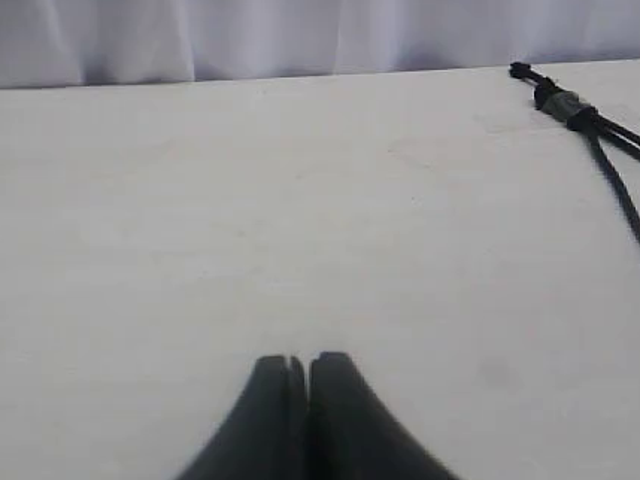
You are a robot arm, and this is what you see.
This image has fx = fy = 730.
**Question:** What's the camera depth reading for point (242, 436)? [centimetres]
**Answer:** As far as I can tell, point (242, 436) is 8.8 cm from the camera.

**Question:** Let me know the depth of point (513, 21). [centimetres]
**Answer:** Looking through the camera, point (513, 21) is about 69.0 cm away.

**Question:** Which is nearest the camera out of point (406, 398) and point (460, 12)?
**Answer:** Between point (406, 398) and point (460, 12), the one that comes first in depth is point (406, 398).

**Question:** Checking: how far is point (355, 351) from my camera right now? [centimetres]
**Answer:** The depth of point (355, 351) is 38.0 cm.

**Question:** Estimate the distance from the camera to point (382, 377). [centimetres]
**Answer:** The image puts point (382, 377) at a depth of 36.5 cm.

